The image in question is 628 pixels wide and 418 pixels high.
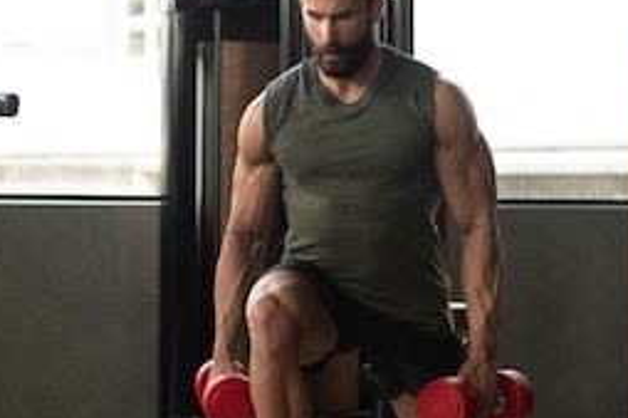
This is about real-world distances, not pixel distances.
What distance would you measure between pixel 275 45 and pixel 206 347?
2.85ft

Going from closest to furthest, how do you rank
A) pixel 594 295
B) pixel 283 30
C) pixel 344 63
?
pixel 344 63
pixel 283 30
pixel 594 295

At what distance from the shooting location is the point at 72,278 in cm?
590

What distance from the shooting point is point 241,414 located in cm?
380

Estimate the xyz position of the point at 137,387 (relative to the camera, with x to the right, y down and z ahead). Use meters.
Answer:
(-0.52, 0.52, 5.97)

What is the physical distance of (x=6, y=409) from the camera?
5787mm

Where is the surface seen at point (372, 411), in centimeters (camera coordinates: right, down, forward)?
(16, 55, 550)

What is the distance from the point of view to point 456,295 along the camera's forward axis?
21.6 feet

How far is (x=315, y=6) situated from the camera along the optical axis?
391 cm

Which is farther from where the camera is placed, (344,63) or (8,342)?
(8,342)

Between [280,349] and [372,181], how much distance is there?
1.26 ft

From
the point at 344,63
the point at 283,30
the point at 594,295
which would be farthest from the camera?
the point at 594,295

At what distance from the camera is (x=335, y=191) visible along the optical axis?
13.2ft

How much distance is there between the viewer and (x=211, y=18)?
5704 millimetres

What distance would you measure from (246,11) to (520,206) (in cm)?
127

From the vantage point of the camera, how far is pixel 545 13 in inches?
272

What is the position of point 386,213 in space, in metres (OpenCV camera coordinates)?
(0.14, 0.01, 4.02)

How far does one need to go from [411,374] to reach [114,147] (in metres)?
2.29

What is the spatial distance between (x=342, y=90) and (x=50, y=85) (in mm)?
2178

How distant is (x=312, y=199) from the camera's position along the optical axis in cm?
406

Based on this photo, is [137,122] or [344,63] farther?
[137,122]

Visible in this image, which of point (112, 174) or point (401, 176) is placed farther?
point (112, 174)
